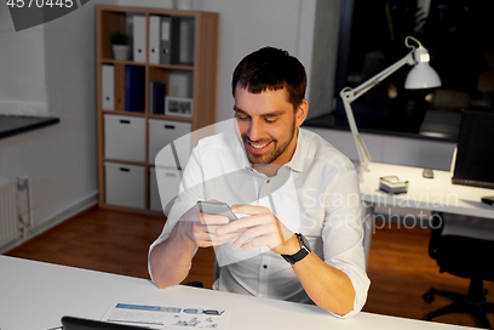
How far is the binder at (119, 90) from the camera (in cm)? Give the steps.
Edge pixels: (119, 64), (119, 110)
Real size ≈ 33.7 cm
Size in pixels = 110 - 64 = 46 px
Focal length ≈ 500 px
Depth = focal length * real size / size in pixels = 500 * 33.7 / 46 = 366.3 cm
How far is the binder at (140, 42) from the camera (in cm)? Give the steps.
Edge pixels: (139, 15), (139, 62)
Real size ≈ 33.6 cm
Size in pixels = 62 - 15 = 47 px
Depth = focal length * real size / size in pixels = 500 * 33.6 / 47 = 357.4 cm
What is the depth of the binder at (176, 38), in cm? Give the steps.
Edge pixels: (175, 17), (174, 64)
Real size ≈ 34.5 cm
Size in pixels = sqrt((175 - 174)^2 + (64 - 17)^2) = 47 px
Depth = focal length * real size / size in pixels = 500 * 34.5 / 47 = 367.0 cm
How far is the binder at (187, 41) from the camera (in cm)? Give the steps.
Edge pixels: (186, 17), (186, 64)
Real size ≈ 35.1 cm
Size in pixels = 64 - 17 = 47 px
Depth = focal length * real size / size in pixels = 500 * 35.1 / 47 = 373.4 cm
